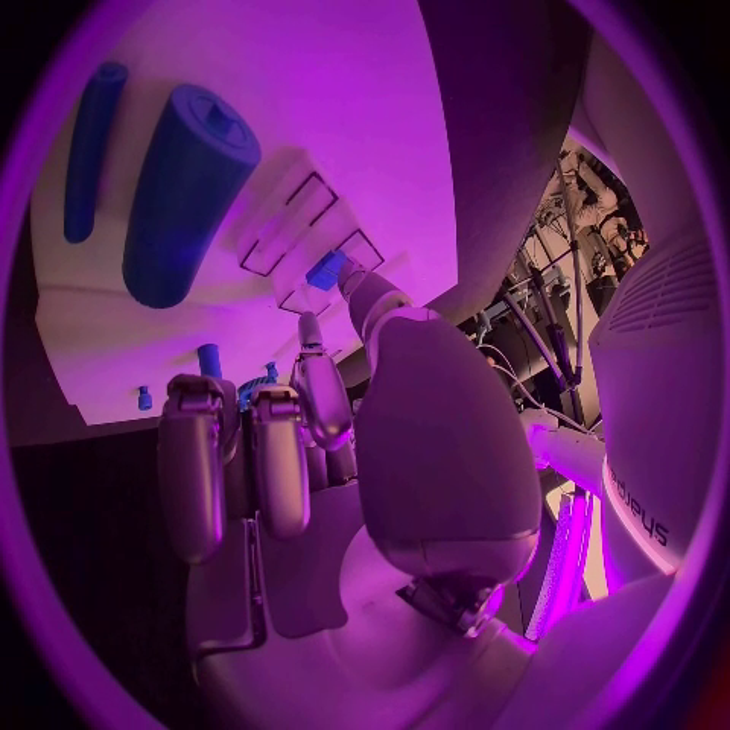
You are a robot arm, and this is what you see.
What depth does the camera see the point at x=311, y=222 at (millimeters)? 91 mm
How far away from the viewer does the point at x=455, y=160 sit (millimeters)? 97 mm
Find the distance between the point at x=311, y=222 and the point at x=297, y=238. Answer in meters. 0.011 m
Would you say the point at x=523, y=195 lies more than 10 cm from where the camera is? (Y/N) Y
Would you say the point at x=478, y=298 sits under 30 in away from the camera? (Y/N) Y
